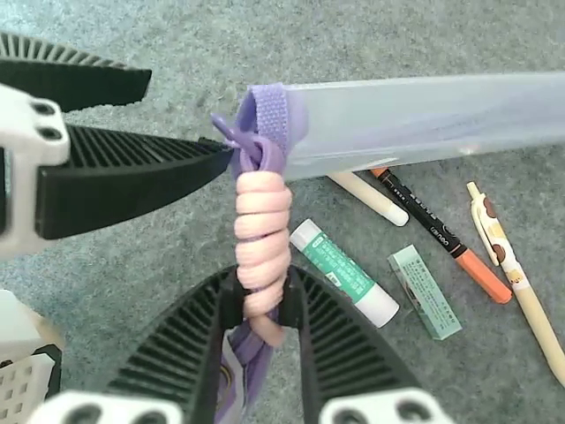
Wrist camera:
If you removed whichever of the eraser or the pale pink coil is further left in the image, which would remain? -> the eraser
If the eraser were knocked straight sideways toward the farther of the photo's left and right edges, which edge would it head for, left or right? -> left
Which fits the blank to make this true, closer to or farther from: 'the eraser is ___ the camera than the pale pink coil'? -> farther from
